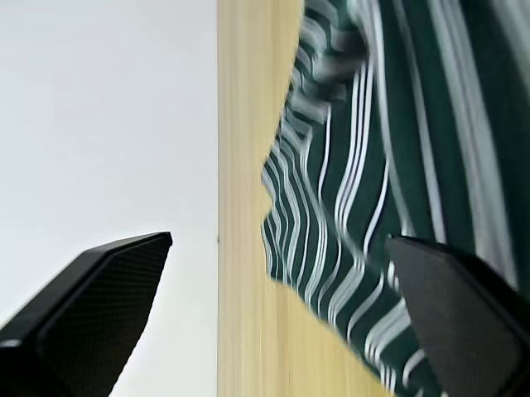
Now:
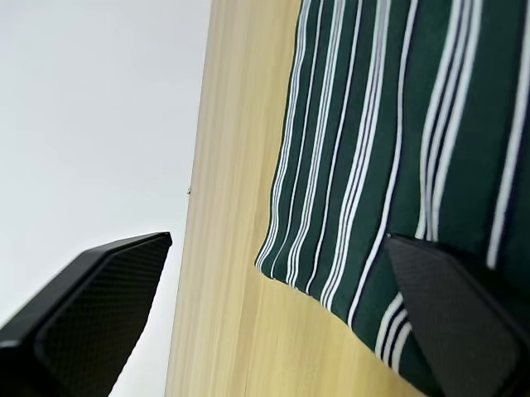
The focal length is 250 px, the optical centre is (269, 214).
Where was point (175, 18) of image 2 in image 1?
[202, 112]
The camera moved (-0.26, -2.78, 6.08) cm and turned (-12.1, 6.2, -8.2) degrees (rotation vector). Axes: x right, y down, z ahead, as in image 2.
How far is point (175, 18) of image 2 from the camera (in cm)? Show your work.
Same point in image 1: (202, 112)
Lens distortion: small
With the camera's turn undone = (202, 112) rotated by (12.1, -6.2, 8.2) degrees = (183, 26)
Parallax in x = 183 − 175 = 8 px, too small to triangulate
Estimated depth ≈ 55.3 cm
